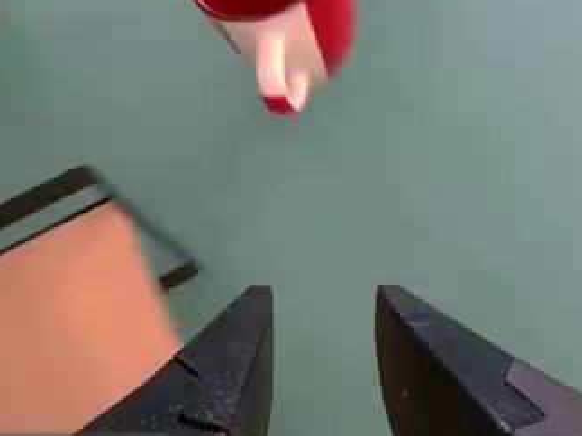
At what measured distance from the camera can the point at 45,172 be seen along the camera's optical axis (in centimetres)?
44.8

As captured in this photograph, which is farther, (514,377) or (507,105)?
(507,105)

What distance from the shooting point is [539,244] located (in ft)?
1.305

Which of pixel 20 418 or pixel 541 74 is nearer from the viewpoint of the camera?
pixel 20 418

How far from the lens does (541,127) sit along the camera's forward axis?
41.8cm

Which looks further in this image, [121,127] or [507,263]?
[121,127]

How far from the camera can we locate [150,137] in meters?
0.447

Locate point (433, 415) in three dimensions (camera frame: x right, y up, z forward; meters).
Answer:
(0.018, -0.026, 0.076)

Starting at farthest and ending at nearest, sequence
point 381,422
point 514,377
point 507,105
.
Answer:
point 507,105
point 381,422
point 514,377

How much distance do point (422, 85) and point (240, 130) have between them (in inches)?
5.48

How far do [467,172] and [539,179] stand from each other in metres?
0.049

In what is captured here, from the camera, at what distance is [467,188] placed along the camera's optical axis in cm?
41.2

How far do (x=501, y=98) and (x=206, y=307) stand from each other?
260 mm

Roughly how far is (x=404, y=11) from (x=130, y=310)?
0.319 metres

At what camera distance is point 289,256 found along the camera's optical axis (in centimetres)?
41.3

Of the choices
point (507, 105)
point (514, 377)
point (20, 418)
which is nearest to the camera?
point (514, 377)

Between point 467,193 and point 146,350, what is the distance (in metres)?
0.254

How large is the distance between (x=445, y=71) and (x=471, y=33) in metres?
0.037

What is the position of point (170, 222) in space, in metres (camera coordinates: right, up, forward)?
(-0.088, -0.003, 0.428)

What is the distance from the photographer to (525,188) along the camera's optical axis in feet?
1.341

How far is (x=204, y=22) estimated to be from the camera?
46.9cm

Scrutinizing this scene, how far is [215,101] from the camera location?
0.449 m

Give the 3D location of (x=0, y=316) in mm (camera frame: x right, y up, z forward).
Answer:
(-133, -45, 265)
